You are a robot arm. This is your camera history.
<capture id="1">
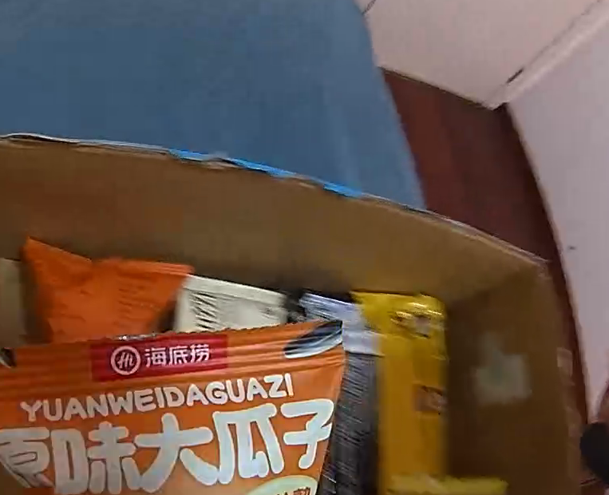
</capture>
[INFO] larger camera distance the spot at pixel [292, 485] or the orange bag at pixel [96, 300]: The orange bag at pixel [96, 300]
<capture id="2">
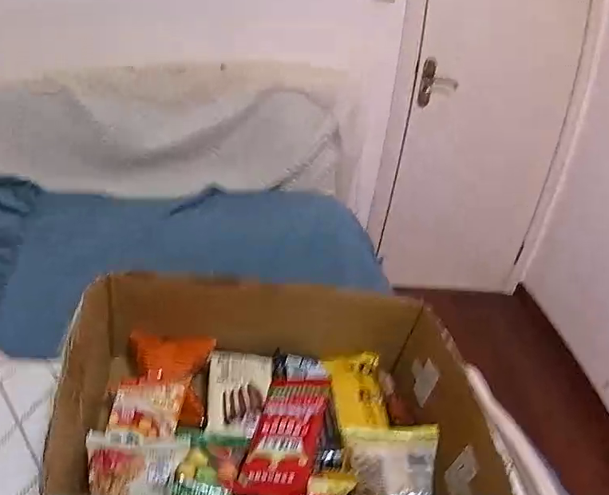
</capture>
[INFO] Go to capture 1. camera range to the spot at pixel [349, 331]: 0.279 m
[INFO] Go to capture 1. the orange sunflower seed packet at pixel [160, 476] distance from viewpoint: 0.078 m
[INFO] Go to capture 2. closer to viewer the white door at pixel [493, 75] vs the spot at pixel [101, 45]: The spot at pixel [101, 45]
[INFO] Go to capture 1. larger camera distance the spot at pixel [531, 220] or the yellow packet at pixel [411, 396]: The spot at pixel [531, 220]
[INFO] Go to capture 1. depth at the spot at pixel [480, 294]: 0.335 m
